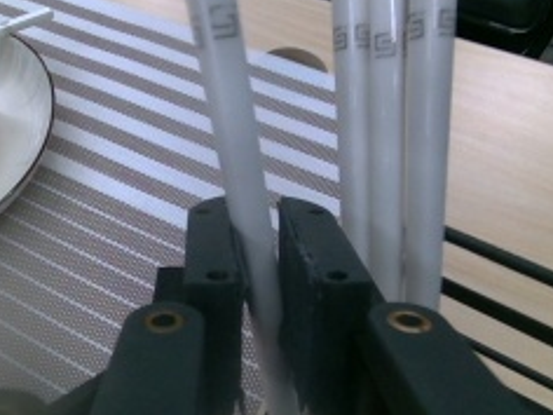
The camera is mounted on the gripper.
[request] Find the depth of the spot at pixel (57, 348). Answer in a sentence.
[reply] Seen from the camera, the spot at pixel (57, 348) lies at a depth of 0.236 metres.
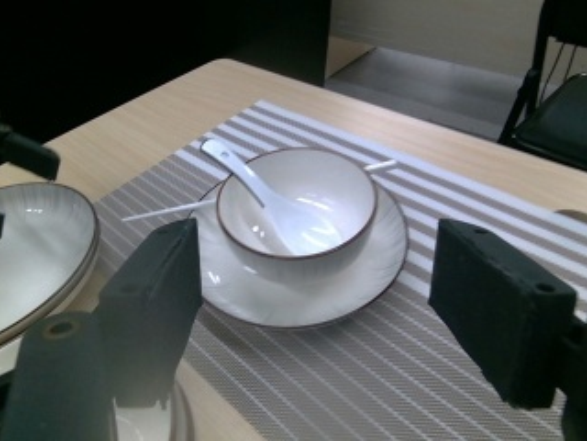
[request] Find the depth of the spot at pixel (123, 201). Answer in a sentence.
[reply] Seen from the camera, the spot at pixel (123, 201) lies at a depth of 0.408 metres.
